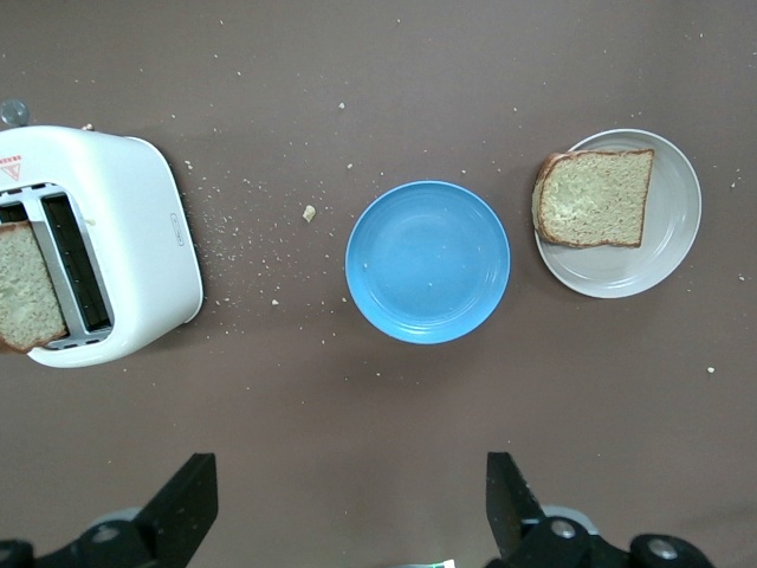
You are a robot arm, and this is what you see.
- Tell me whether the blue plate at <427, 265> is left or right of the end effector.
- Right
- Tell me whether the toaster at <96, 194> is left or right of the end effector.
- Left
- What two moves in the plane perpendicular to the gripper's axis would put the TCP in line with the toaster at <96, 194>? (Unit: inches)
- 10 in to the left, 5 in up
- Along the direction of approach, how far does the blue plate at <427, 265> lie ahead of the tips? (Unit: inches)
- Approx. 16 in
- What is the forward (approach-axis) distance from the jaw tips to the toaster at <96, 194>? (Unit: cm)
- Approx. 25 cm
